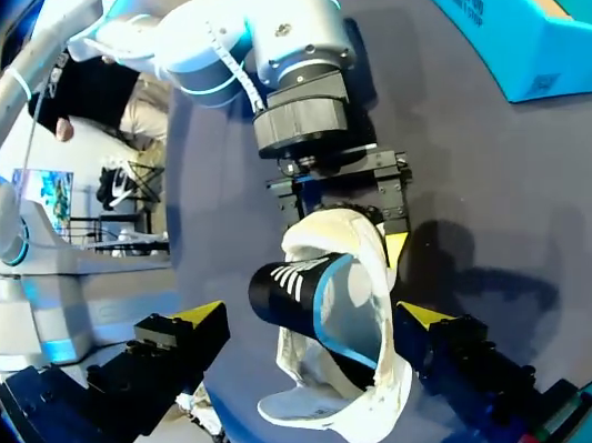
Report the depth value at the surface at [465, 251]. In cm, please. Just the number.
18.9
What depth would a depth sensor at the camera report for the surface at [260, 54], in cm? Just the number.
17.1
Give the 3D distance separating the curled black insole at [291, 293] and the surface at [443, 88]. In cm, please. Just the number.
26.8
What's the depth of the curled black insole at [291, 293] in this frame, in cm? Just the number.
13.5
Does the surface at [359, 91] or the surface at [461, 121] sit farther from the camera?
surface at [359, 91]
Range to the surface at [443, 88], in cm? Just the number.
19.7
